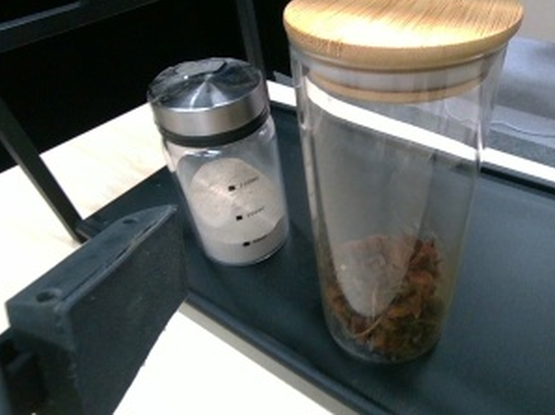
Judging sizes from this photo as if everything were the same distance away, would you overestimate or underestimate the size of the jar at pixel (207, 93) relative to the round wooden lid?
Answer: Underestimate
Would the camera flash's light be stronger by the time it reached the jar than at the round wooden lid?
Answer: No
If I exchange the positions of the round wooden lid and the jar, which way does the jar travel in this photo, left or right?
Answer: Right
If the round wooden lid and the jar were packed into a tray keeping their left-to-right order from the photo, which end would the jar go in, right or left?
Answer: Left
